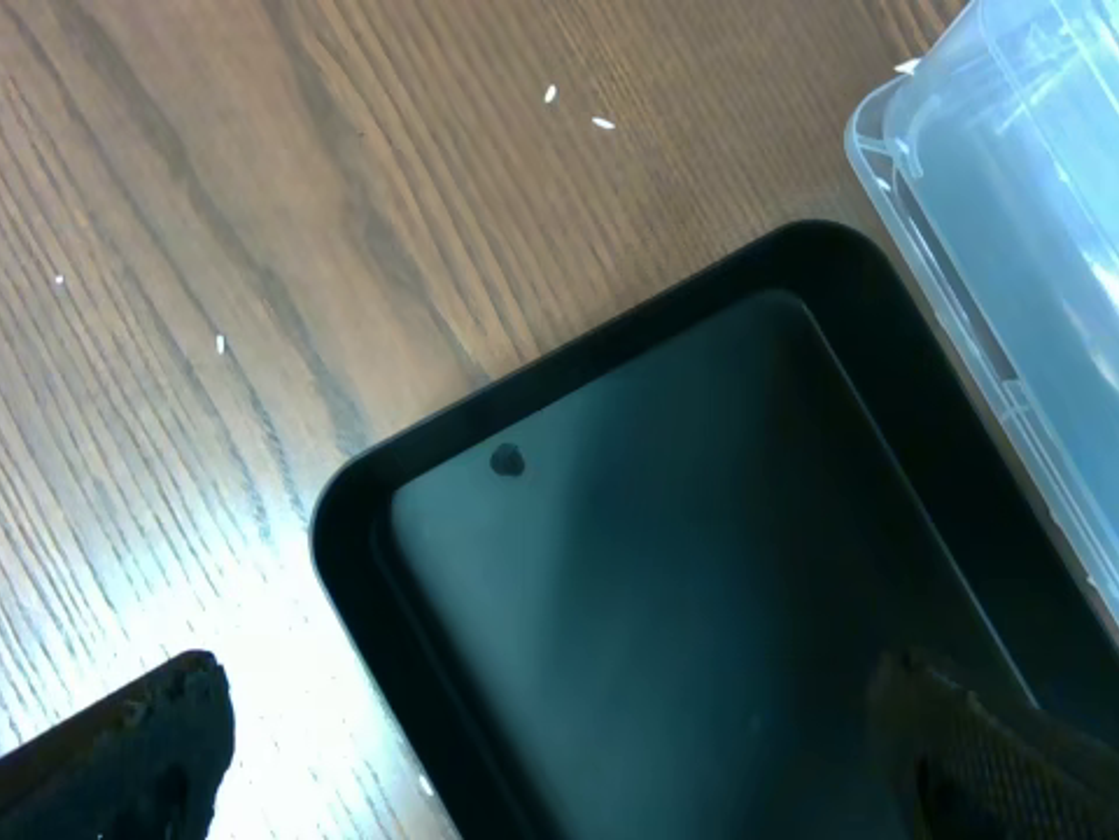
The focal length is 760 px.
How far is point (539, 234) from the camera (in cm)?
26.4
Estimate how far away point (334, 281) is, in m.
0.258
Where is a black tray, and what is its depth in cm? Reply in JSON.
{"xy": [637, 551], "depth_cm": 25.3}
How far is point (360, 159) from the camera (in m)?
0.262
